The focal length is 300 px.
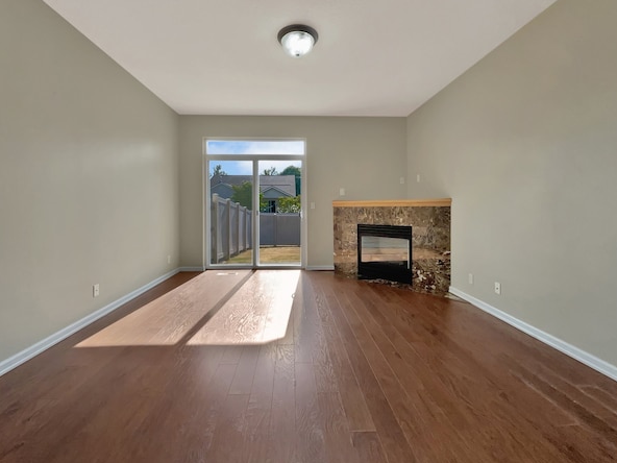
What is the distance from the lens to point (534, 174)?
2.48m

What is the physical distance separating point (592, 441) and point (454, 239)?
2470 mm

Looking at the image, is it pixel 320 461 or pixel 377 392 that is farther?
pixel 377 392

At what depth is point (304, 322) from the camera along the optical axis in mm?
2733

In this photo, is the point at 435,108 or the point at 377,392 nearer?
the point at 377,392

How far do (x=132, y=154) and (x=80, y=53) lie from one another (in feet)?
3.63

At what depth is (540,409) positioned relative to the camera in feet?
5.20

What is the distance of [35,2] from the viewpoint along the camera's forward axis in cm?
206

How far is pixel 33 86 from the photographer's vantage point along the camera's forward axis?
6.71 ft

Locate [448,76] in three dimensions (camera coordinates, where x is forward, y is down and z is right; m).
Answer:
(3.54, -1.85, 1.67)

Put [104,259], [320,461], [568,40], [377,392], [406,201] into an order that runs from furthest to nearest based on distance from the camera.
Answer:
[406,201] > [104,259] > [568,40] > [377,392] > [320,461]

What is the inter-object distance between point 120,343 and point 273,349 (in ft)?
3.96

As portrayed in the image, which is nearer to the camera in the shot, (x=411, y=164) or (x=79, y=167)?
(x=79, y=167)

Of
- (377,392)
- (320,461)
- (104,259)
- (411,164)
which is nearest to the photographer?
(320,461)

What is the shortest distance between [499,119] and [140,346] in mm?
3715

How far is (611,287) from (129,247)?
422 cm

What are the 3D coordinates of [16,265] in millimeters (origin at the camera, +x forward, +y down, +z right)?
(1926, 225, -1967)

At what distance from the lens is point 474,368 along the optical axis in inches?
77.9

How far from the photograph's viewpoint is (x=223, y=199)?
514cm

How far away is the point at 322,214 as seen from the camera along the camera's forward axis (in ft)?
16.9

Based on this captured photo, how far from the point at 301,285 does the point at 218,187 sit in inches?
92.0

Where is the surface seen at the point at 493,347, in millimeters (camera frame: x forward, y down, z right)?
(2285, 868, 1383)

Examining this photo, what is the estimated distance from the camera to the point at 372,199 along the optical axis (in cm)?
518
